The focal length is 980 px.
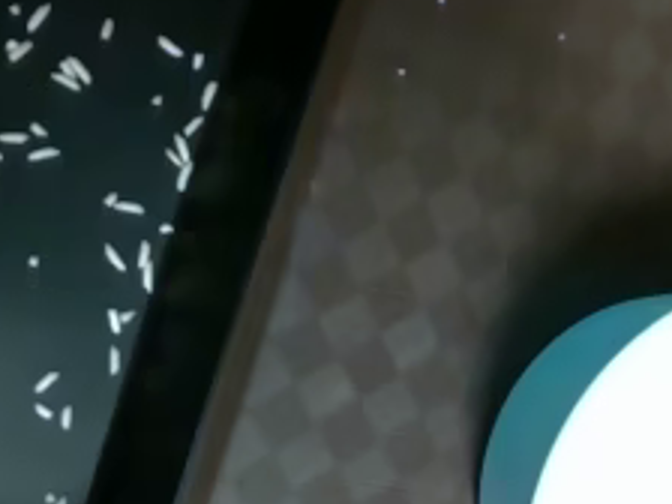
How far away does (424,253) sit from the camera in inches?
9.66

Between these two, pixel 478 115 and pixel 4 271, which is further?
pixel 478 115

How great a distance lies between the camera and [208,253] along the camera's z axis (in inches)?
8.59

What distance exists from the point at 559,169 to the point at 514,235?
0.02 m

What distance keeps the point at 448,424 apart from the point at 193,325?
7.6 centimetres

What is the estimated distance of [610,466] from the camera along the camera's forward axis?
26.5 centimetres

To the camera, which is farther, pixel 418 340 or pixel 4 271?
pixel 418 340

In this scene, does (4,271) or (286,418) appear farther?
(286,418)

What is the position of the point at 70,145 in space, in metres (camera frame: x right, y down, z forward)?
(-0.059, -0.024, 0.215)

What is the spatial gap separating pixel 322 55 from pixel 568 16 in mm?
81

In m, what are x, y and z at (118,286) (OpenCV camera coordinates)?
(-0.050, 0.008, 0.222)

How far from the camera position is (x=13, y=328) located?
0.705 ft

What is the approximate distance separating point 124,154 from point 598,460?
0.15 metres

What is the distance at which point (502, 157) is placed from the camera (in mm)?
249

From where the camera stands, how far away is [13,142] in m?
0.21

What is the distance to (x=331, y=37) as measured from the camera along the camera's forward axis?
0.20 meters

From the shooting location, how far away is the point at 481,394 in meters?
0.26

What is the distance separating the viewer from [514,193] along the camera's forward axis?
251 mm

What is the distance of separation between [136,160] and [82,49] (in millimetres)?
27

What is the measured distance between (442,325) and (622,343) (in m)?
0.05

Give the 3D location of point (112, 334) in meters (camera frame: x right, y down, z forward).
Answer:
(-0.051, 0.019, 0.222)
